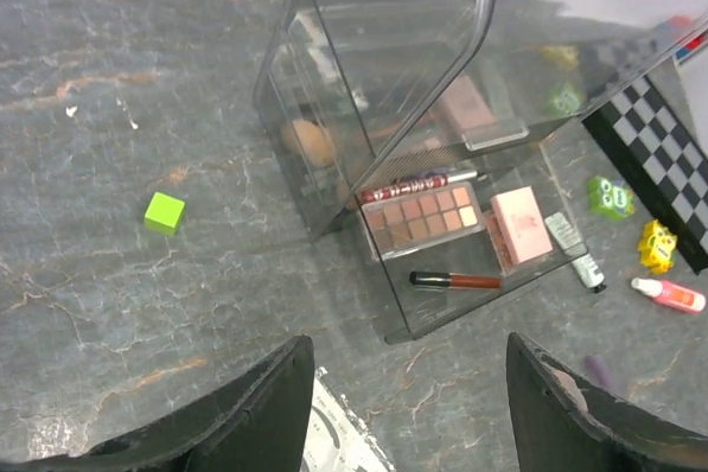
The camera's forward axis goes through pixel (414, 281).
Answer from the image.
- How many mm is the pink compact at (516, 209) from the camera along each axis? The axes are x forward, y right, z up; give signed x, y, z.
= 531, 105, 75
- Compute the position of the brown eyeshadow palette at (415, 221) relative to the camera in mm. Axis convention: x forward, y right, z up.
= 487, 1, 57
